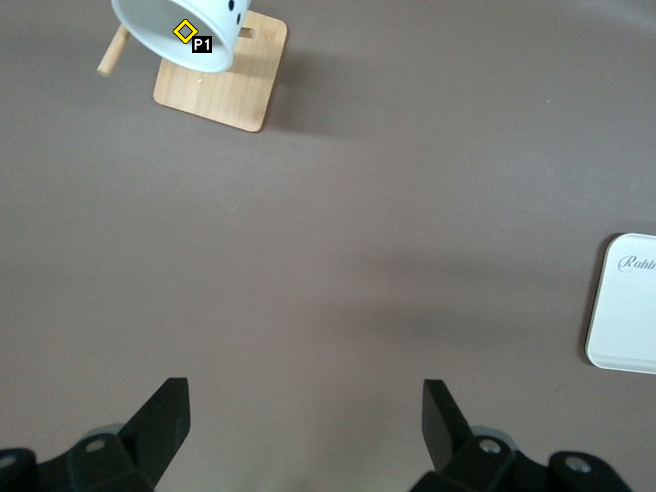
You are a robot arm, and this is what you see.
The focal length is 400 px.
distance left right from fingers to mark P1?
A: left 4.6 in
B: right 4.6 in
A

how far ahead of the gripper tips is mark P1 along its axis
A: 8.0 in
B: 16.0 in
A

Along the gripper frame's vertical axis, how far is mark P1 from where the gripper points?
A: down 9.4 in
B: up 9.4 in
B

